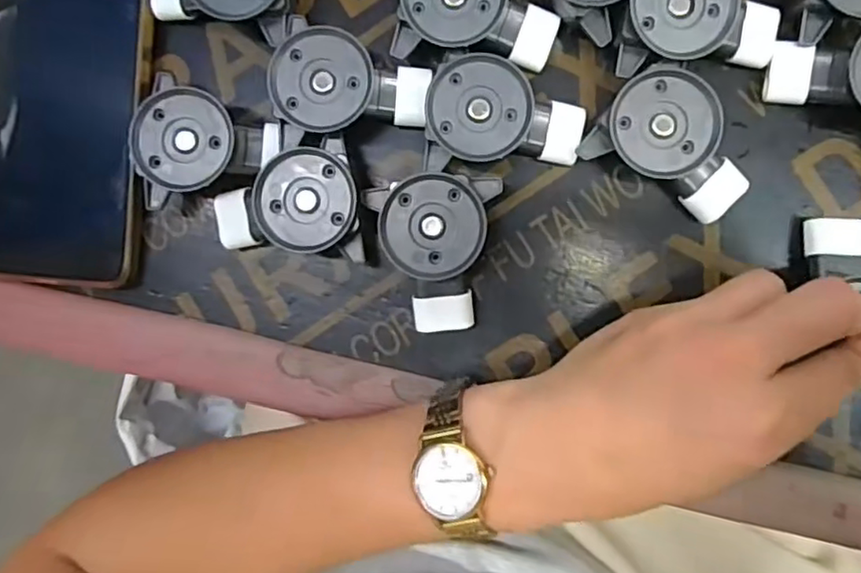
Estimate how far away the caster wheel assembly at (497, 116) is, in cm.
26.7
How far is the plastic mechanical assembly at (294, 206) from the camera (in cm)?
27.3
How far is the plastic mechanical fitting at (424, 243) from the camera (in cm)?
26.8
